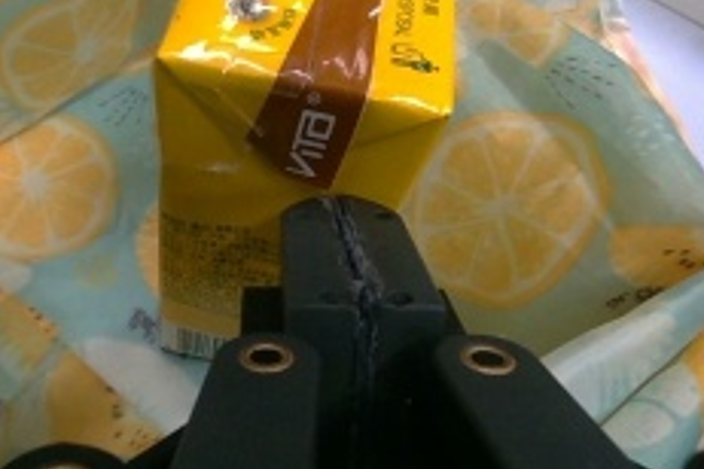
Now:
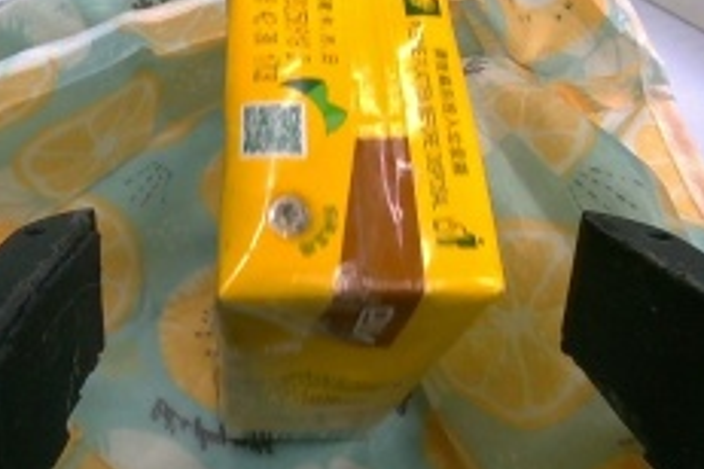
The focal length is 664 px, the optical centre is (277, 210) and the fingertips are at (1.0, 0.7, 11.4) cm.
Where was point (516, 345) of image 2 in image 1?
[502, 227]
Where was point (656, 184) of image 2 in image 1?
[629, 67]
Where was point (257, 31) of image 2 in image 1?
out of view
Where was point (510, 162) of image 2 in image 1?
[486, 64]
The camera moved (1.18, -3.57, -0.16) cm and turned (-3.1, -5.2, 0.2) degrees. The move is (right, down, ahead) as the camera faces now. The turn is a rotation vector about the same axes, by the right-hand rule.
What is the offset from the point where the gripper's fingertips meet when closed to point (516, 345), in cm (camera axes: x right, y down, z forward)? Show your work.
Match in image 1: (502, 227)
Lens distortion: small
With the camera's turn undone = (502, 227) rotated by (3.1, 5.2, -0.2) degrees = (572, 190)
Parallax in y = 190 - 345 = -155 px
Pixels from centre = 190 - 210 = -20 px
Depth = (focal length * move down - pixels from centre * move ahead) / parallax = (664 * (-3.57) - (-20) * (-0.16)) / (-155) = (-2370.48 - 3.2) / (-155) = -2373.68 / (-155) = 15.3 cm
Right of the camera = (x - centre x) * depth / focal length = (516 - 277) * 15.3 / 664 = 5.5 cm
Down from the camera = (y - centre y) * depth / focal length = (345 - 210) * 15.3 / 664 = 3.1 cm
Offset = (right, down, depth) - fingertips = (5.5, 3.1, 15.3) - (1.0, 0.7, 11.4) = (4.5, 2.4, 3.9) cm
Between the fingers? no
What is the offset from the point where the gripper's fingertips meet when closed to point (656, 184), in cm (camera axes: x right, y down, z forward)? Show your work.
Match in image 1: (629, 67)
Lens distortion: small
With the camera's turn undone = (629, 67) rotated by (3.1, 5.2, -0.2) degrees = (715, 18)
Parallax in y = 18 - 184 = -166 px
Pixels from centre = 18 - 210 = -192 px
Depth = (focal length * move down - pixels from centre * move ahead) / parallax = (664 * (-3.57) - (-192) * (-0.16)) / (-166) = (-2370.48 - 30.72) / (-166) = -2401.2 / (-166) = 14.5 cm
Right of the camera = (x - centre x) * depth / focal length = (656 - 277) * 14.5 / 664 = 8.3 cm
Down from the camera = (y - centre y) * depth / focal length = (184 - 210) * 14.5 / 664 = -0.6 cm
Offset = (right, down, depth) - fingertips = (8.3, -0.6, 14.5) - (1.0, 0.7, 11.4) = (7.3, -1.3, 3.1) cm
Between the fingers? no
